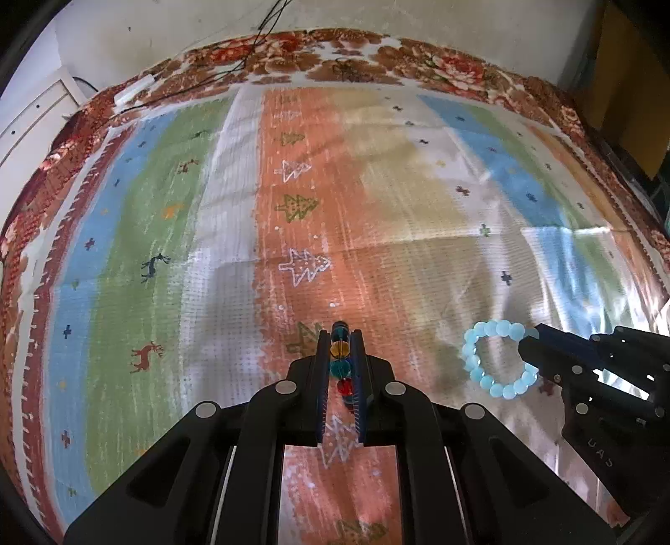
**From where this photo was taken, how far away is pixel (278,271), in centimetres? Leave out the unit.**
20.7

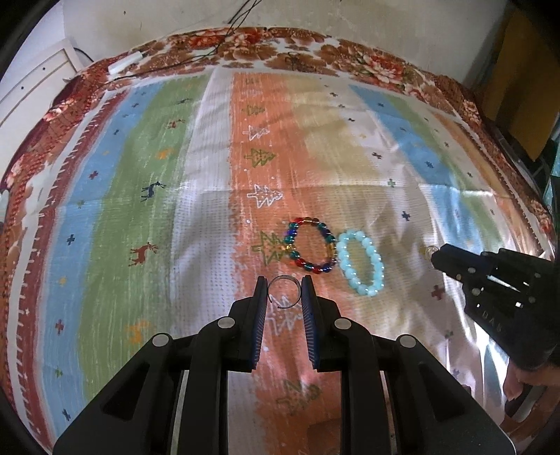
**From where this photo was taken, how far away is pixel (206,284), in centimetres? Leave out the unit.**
18.8

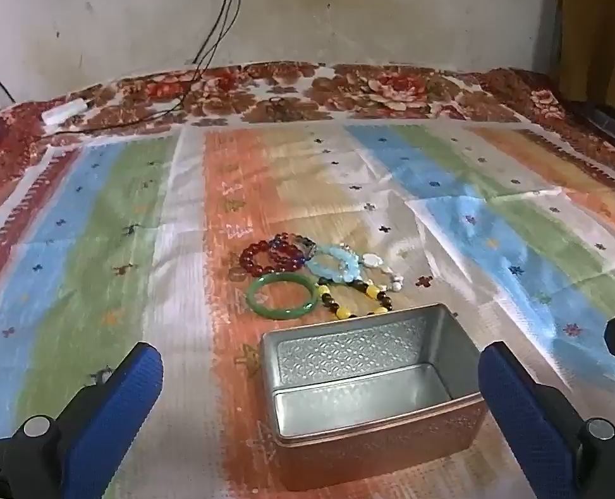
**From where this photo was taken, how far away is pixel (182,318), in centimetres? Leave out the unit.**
36.0

